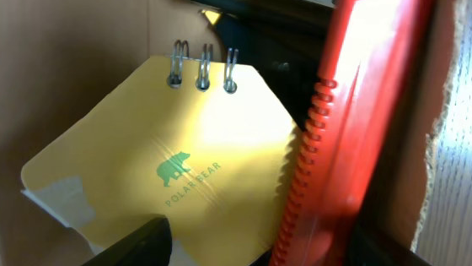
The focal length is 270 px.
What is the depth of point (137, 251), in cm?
7.5
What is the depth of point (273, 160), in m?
0.092
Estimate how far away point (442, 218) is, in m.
0.173
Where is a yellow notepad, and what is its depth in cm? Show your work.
Pixel: (178, 153)
Edge pixels: (101, 246), (275, 97)
Apparent span = √((275 − 101)² + (246 − 97)²) = 229 px
Actual span ≈ 7.9 cm
Depth = focal length × actual span ÷ apparent span = 270 × 7.9 ÷ 229 = 9.3 cm
